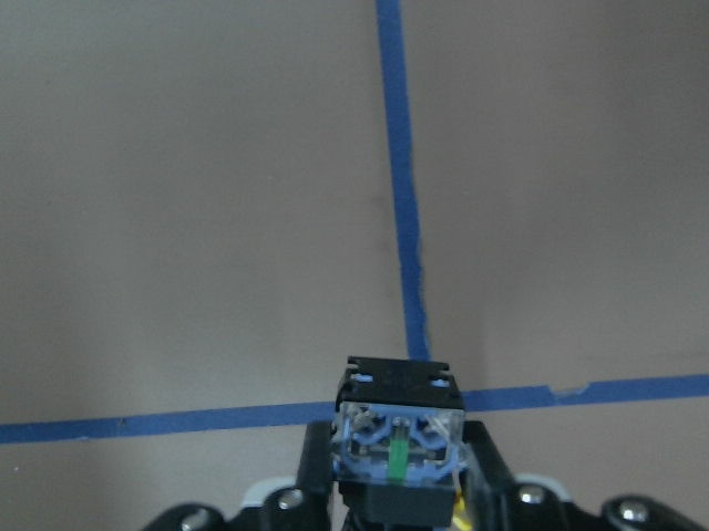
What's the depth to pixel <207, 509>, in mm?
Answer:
108 mm
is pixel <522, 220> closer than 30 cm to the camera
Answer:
Yep
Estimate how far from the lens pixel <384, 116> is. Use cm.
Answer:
21.3 cm
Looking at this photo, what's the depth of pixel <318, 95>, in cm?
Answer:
21.4 cm
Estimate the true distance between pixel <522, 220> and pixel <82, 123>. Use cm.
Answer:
19.4 cm
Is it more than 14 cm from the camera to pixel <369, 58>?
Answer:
Yep
